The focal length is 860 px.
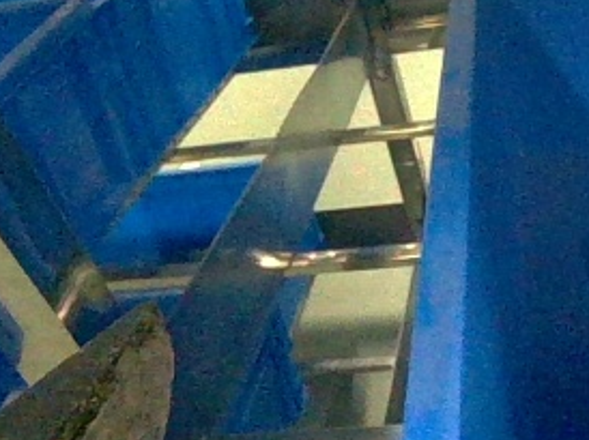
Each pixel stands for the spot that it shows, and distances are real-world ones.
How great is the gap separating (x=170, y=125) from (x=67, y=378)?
2.702 ft

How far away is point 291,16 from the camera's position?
1.11 m

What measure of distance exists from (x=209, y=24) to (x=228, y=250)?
475 mm

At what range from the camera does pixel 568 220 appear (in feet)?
1.95

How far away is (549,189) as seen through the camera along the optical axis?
62.8 centimetres

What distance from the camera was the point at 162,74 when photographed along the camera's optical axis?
0.89 m

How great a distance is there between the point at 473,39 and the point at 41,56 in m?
0.33

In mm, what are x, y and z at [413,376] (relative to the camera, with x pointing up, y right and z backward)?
(-48, 37, -267)

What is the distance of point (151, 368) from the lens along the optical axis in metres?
0.10

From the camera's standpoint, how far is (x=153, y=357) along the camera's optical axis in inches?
3.93

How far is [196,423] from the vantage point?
0.53 metres

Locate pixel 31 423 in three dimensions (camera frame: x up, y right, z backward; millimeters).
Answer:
(-18, -23, -83)

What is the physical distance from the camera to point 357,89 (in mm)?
1009

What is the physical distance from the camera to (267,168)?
2.281 ft

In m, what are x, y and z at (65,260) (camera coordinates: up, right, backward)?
(-0.018, -0.104, -0.427)
